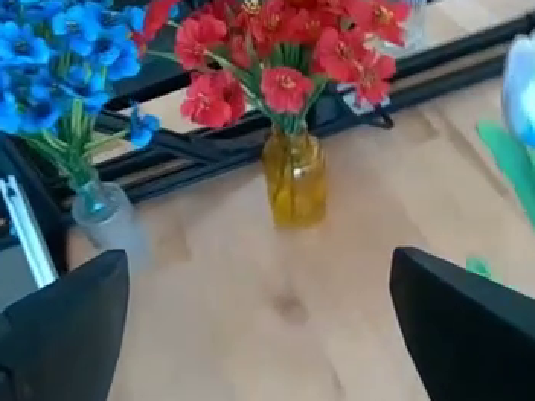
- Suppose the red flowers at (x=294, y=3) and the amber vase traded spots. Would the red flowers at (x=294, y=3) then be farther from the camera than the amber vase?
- yes
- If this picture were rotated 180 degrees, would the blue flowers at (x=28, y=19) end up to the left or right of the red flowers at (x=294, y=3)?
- right
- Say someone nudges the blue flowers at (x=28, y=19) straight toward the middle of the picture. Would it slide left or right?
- right
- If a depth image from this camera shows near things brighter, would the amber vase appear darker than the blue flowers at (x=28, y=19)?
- yes
